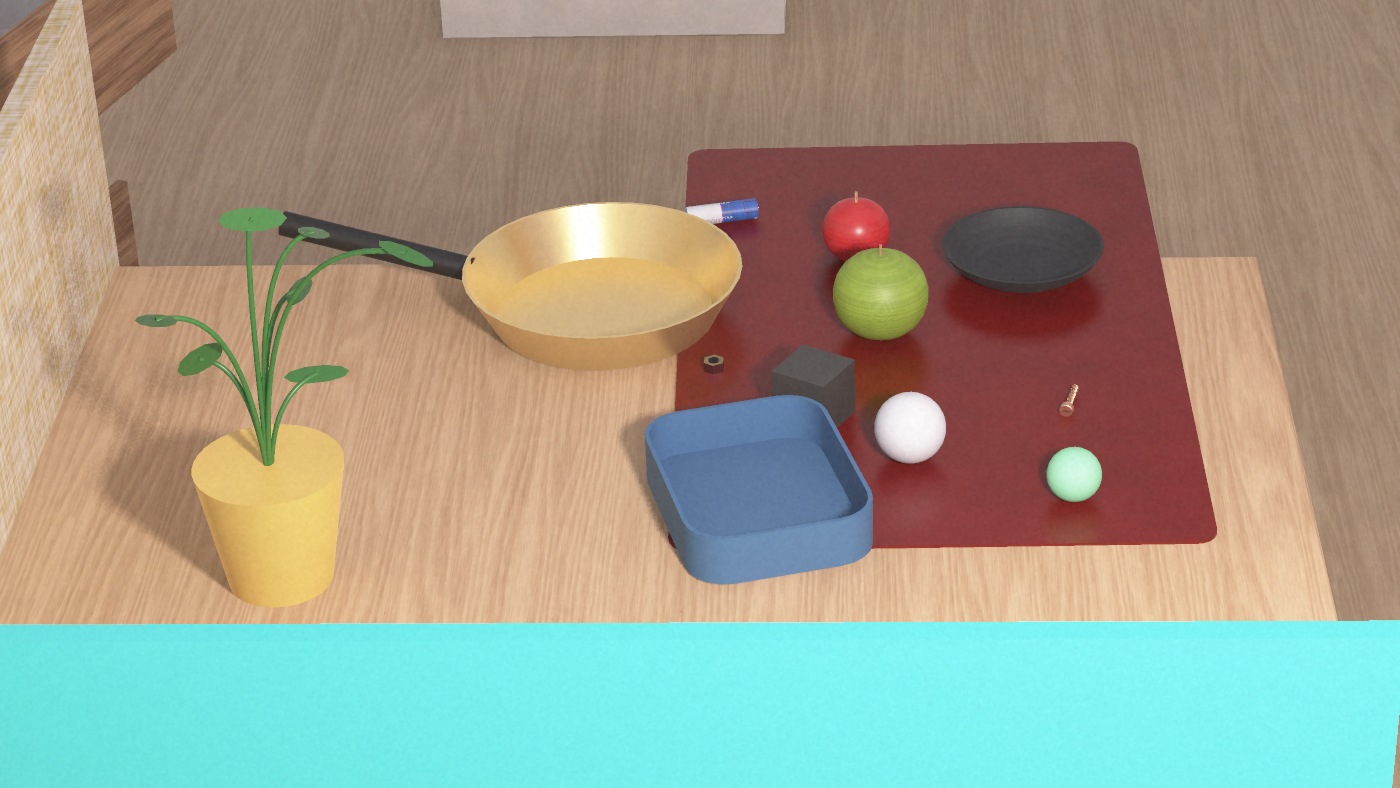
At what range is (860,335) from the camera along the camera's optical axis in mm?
2712

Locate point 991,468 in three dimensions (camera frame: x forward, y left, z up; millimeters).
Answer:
(2548, -230, -59)

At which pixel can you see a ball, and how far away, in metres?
[1074,474], 2.476 metres

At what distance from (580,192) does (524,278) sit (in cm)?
157.4

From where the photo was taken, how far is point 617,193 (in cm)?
438.7

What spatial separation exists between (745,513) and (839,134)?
2.08 metres

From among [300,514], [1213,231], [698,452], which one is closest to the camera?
[300,514]

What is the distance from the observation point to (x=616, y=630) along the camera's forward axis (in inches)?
85.05

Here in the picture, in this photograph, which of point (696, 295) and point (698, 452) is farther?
point (696, 295)

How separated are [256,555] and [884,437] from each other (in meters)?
0.50

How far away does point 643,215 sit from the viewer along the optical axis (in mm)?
2851

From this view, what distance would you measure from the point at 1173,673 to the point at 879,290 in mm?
619

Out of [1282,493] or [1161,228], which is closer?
[1282,493]

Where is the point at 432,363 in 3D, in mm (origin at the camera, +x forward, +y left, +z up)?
(2720, 226, 26)

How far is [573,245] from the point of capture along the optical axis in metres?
2.85

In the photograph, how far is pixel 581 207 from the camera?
9.364 ft

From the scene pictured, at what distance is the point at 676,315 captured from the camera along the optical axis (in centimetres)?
276.4

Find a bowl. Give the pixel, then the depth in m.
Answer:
(1022,248), 2.846 m

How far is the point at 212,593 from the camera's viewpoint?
7.999 ft
